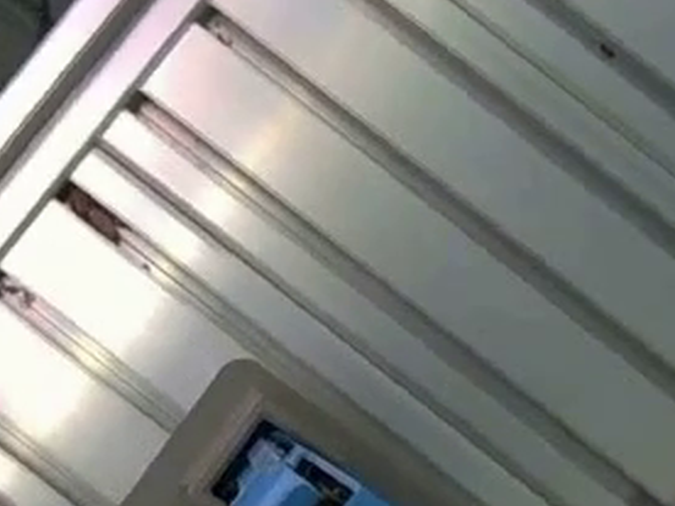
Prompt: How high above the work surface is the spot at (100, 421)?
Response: 0.0 cm.

